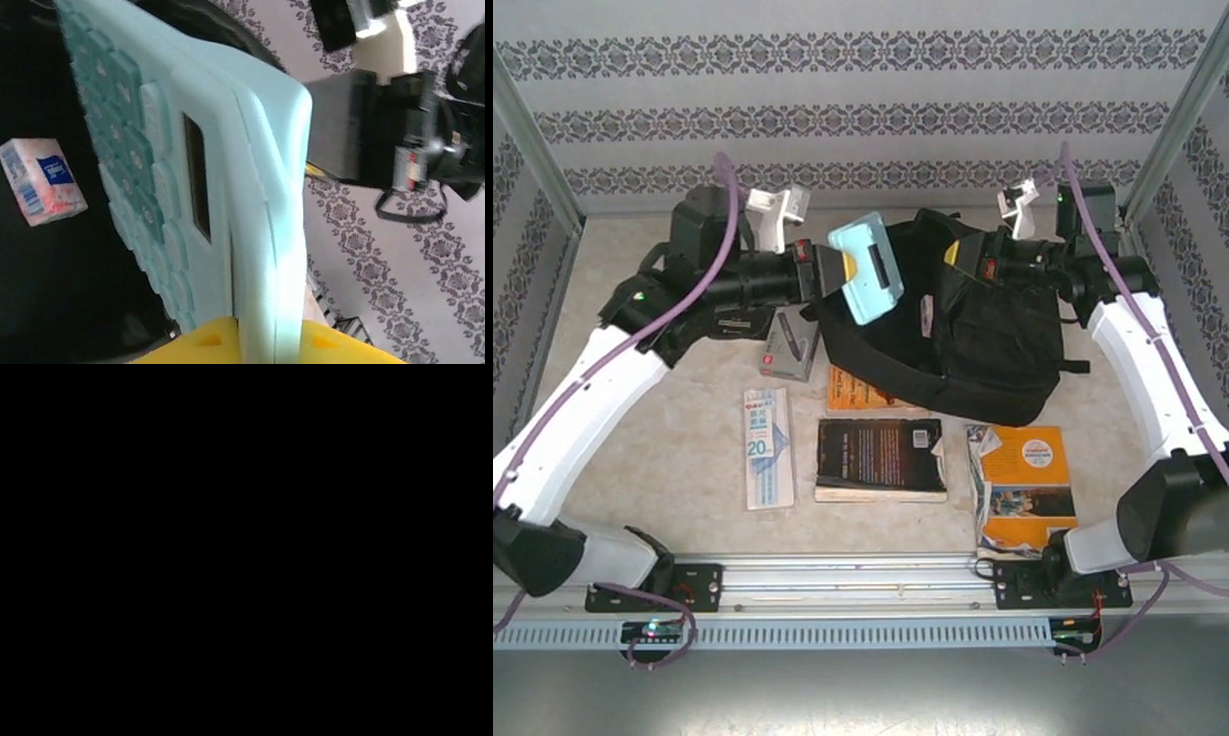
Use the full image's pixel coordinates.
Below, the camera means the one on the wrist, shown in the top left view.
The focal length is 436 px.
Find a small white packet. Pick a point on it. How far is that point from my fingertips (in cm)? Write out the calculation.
Where the fingertips would meet: pixel (268, 345), depth: about 9.4 cm
Small white packet: pixel (42, 180), depth: about 37.5 cm
Forward = object depth - fingertip depth = 37.5 - 9.4 = 28.1 cm
Right of the fingertips: about -19.4 cm
Down from the fingertips: about -4.0 cm
Straight-line distance = sqrt(forward^2 + right^2 + down^2) = sqrt(28.1^2 + (-19.4)^2 + (-4.0)^2) = 34.4 cm
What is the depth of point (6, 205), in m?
0.36
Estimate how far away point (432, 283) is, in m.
0.72
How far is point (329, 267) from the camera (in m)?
0.81
